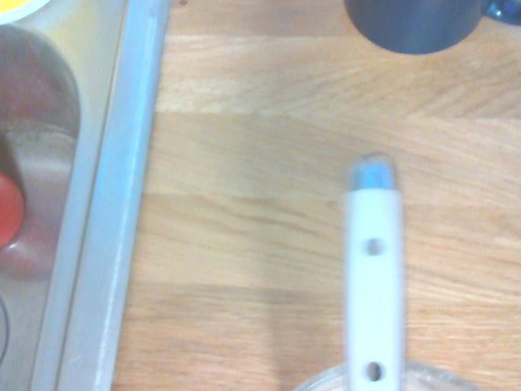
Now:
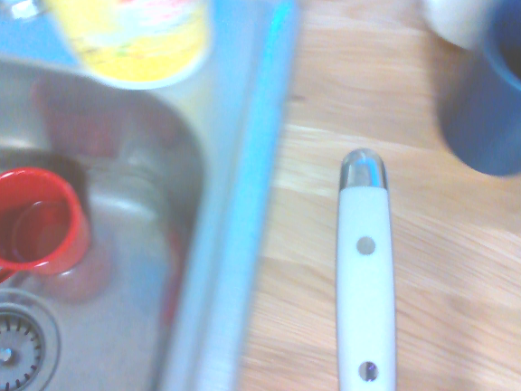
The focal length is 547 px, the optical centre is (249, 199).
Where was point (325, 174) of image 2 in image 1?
[215, 87]
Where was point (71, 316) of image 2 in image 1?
[17, 291]
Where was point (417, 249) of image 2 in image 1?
[326, 157]
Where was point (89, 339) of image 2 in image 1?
[37, 313]
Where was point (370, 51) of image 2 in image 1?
out of view
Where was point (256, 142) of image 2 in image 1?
[129, 61]
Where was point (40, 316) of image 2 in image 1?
out of view
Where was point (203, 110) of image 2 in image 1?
[67, 35]
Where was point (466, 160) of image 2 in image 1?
[379, 42]
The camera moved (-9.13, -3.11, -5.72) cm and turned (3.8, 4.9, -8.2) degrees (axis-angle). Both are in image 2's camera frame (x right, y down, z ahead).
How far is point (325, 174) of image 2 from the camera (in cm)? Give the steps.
In image 1: (215, 87)
Lens distortion: small
Without the rotation = (215, 87) rotated by (-3.8, -4.9, 8.2) degrees = (182, 117)
Disparity in x = 182 − 325 = -143 px
Pixels from centre = 182 − 249 = -67 px
Depth = (focal length × move right − pixels from centre × move ahead) / disparity = (547 × (-9.13) − (-67) × (-5.72)) / (-143) = (-4994.11 − 383.24) / (-143) = -5377.35 / (-143) = 37.6 cm
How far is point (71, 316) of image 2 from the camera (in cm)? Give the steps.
In image 1: (17, 291)
Lens distortion: small
Without the rotation = (17, 291) rotated by (-3.8, -4.9, 8.2) degrees = (-58, 294)
Disparity in x = -58 − 71 = -129 px
Pixels from centre = -58 − 249 = -307 px
Depth = (focal length × move right − pixels from centre × move ahead) / disparity = (547 × (-9.13) − (-307) × (-5.72)) / (-129) = (-4994.11 − 1756.04) / (-129) = -6750.15 / (-129) = 52.3 cm
